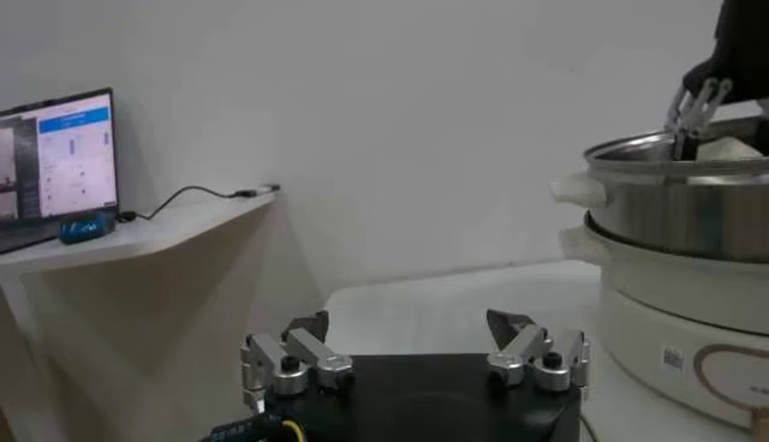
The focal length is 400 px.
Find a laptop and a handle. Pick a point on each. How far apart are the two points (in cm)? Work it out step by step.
Laptop: at (57, 132), depth ~ 76.4 cm
Handle: at (578, 189), depth ~ 37.7 cm
Difference across the image ~ 83.6 cm
Depth difference = 76.4 - 37.7 = 38.7 cm
Distance = sqrt(difference across the image**2 + depth difference**2) = sqrt(83.6**2 + 38.7**2) = 92.1 cm
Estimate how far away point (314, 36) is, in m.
0.693
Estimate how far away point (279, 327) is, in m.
0.836
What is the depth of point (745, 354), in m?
0.283
